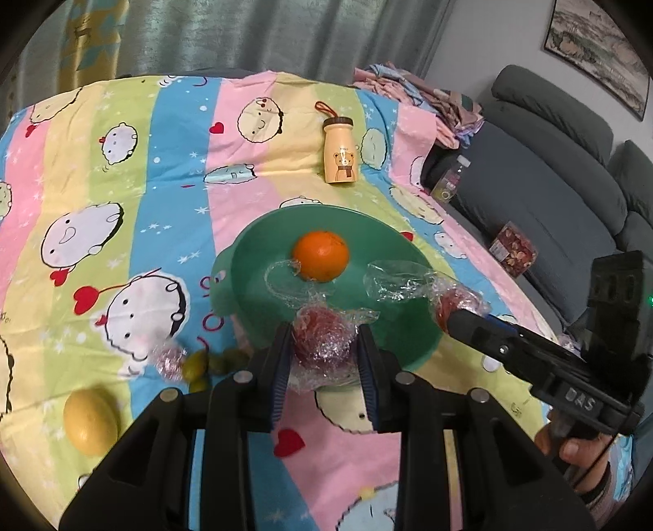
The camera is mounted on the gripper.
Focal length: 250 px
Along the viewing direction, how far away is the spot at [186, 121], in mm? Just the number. 341
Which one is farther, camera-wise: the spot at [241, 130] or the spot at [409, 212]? spot at [409, 212]
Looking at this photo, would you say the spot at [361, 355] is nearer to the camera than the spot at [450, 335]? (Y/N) Y.
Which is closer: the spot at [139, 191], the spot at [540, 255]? spot at [139, 191]
